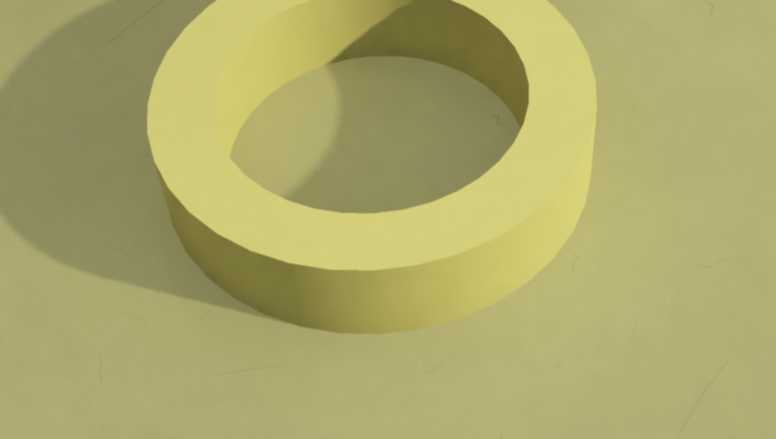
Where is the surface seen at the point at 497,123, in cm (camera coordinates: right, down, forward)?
(2.8, -2.5, 34.7)

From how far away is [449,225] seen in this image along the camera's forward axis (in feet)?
0.969

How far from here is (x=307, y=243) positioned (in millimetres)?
294

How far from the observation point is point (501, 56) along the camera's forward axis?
1.117 ft

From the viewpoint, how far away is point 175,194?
12.04 inches

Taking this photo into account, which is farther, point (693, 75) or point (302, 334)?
point (693, 75)

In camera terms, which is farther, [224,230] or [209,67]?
[209,67]

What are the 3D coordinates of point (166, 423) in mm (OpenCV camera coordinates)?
(-49, 45, 295)

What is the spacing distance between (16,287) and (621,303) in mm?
143

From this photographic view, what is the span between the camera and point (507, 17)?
337 millimetres

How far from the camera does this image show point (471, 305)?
30.7cm

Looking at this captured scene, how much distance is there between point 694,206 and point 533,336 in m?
0.055

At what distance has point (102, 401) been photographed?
300mm

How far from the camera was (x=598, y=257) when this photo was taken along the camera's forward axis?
31.8 centimetres

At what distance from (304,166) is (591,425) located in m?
0.102

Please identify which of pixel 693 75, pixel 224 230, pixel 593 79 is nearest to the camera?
pixel 224 230

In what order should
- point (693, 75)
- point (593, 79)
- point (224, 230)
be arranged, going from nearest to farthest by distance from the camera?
point (224, 230)
point (593, 79)
point (693, 75)

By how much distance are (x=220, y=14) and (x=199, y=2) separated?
43mm

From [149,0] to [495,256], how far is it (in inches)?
5.76

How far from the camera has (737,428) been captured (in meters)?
0.286

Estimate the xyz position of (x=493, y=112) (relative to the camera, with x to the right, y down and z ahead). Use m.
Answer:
(0.027, -0.028, 0.350)

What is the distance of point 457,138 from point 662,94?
5.5 cm
